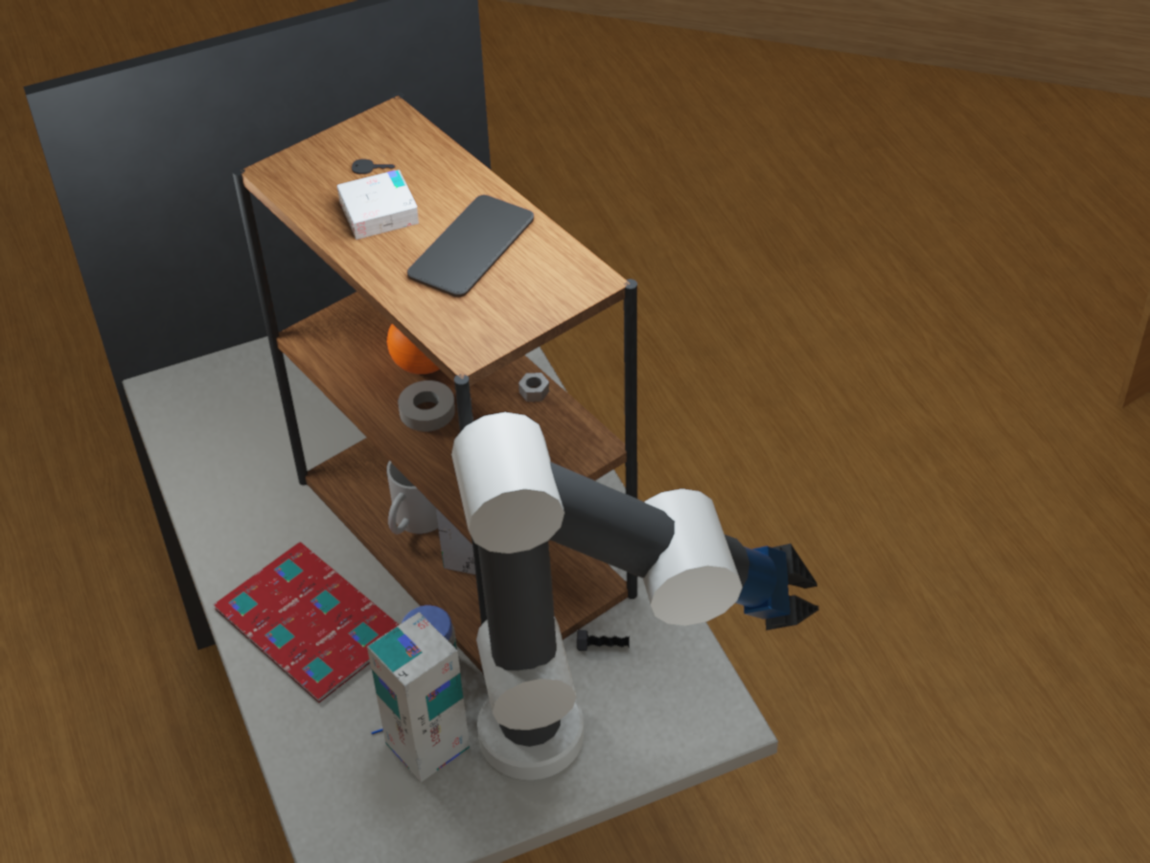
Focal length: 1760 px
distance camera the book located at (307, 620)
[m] Approximately 2.3 metres.
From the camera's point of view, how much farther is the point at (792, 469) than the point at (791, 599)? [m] The point at (792, 469) is 1.3 metres farther back.
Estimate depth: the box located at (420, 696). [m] Estimated at 2.0 metres.
